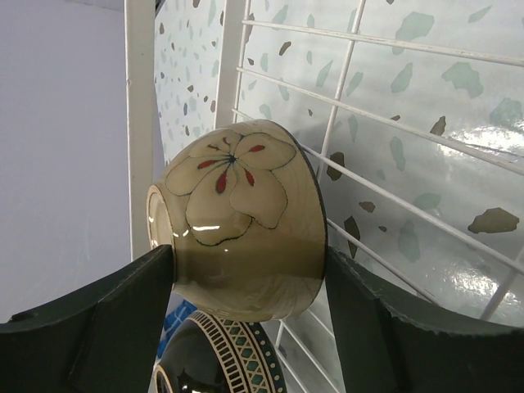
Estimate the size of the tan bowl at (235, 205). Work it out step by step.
Physical size: about 9.2 cm
Opposite edges: (217, 130), (257, 321)
Size in the image = sqrt((257 - 217)^2 + (321 - 130)^2) = 195 px
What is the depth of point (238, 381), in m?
0.19
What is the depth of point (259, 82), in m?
0.26
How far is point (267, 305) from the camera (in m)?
0.14
